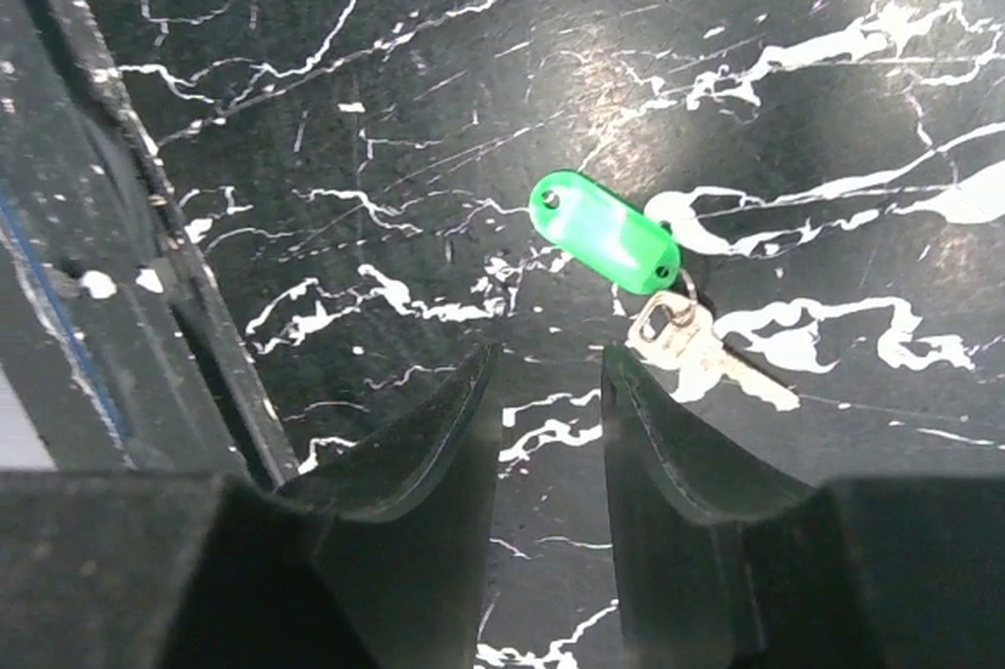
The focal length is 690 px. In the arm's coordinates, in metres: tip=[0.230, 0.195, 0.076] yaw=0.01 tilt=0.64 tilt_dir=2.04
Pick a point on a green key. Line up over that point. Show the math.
Green key: pixel (579, 215)
Going straight down, the gripper lands at: (616, 280)
Offset right in the picture ≈ -0.012 m
Offset up in the picture ≈ 0.019 m
Picture right, in the arm's axes = (cos(yaw), sin(yaw)) = (cos(0.01), sin(0.01)) = (1.000, 0.010)
Picture up, in the arm's axes = (-sin(yaw), cos(yaw)) = (-0.010, 1.000)
Move = offset right * picture right + offset up * picture up = -0.012 * (1.000, 0.010) + 0.019 * (-0.010, 1.000) = (-0.012, 0.019) m
Target = tip + move = (0.230, 0.195) + (-0.012, 0.019) = (0.218, 0.214) m
Length of the move = sqrt((-0.012)^2 + 0.019^2) = 0.022 m
Lined up before moving (within 0.02 m)? 0.022 >= 0.02, so no
